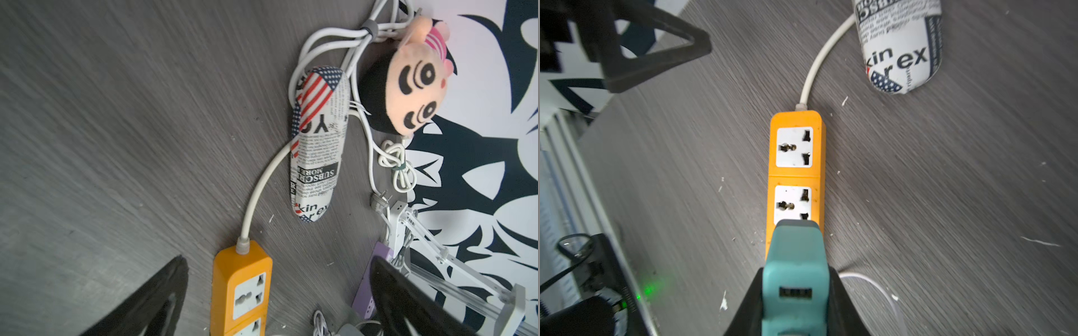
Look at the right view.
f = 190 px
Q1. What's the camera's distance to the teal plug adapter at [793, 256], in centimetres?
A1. 7.8cm from the camera.

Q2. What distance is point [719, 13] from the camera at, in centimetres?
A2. About 23.7cm from the camera.

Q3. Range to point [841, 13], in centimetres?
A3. The depth is 19.7cm.

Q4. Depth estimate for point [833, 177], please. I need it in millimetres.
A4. Roughly 190mm from the viewpoint.

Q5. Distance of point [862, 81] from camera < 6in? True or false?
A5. False

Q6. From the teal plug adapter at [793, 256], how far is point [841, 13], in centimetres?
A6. About 22.6cm, straight-line.

